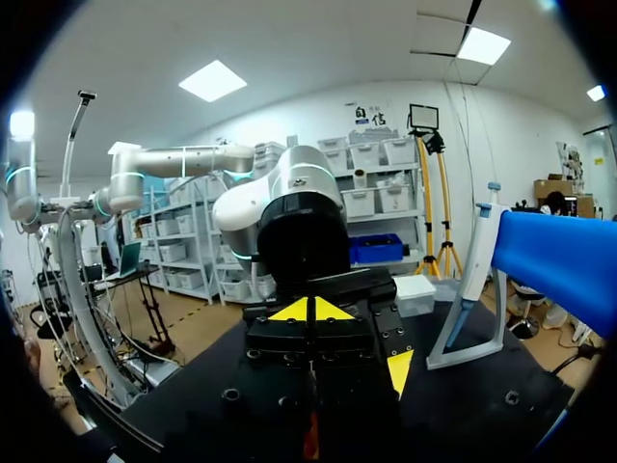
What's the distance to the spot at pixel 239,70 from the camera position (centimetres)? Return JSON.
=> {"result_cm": 163.1}
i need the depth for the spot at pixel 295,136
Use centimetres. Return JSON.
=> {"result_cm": 183.6}
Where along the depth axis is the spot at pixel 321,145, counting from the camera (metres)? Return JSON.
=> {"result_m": 1.891}
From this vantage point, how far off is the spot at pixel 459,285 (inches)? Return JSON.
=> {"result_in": 9.3}
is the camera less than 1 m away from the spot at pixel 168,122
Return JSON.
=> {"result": false}
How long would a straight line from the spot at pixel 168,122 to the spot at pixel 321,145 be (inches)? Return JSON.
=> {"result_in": 95.6}
